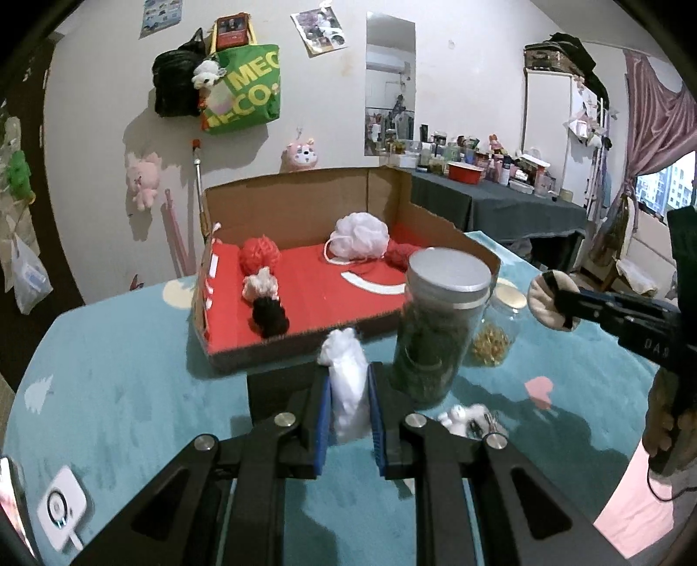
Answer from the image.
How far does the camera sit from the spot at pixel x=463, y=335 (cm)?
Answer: Close to 17 centimeters.
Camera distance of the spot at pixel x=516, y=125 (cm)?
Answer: It's 135 centimeters away.
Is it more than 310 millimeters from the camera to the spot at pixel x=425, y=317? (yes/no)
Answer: no
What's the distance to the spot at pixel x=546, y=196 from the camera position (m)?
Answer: 1.05 meters, roughly.
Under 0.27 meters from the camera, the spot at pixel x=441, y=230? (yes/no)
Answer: no
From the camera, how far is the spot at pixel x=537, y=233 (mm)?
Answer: Looks like 992 millimeters.
